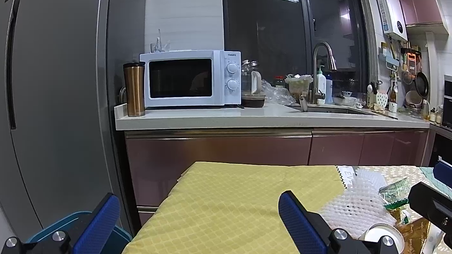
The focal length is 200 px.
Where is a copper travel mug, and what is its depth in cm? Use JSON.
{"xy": [133, 70], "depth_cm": 65.4}
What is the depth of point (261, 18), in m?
1.16
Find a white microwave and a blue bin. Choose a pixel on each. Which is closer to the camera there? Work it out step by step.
White microwave: pixel (191, 78), depth ≈ 82.6 cm
Blue bin: pixel (119, 239), depth ≈ 31.8 cm
Comparison: 31.8 < 82.6
Closer: blue bin
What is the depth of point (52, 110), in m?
0.54
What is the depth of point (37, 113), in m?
0.54
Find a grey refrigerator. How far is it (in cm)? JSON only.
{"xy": [62, 24], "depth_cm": 46.9}
